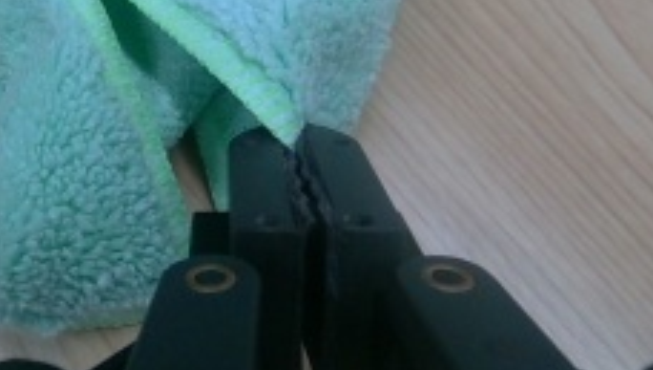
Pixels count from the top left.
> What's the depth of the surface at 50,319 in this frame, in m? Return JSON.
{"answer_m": 0.094}
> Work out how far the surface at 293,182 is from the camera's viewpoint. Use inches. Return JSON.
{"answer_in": 3.5}
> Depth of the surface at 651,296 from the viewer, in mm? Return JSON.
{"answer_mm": 119}
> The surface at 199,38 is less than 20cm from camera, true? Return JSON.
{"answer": true}
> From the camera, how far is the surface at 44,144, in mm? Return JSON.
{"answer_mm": 91}
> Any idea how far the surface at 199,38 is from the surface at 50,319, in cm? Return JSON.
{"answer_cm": 5.0}
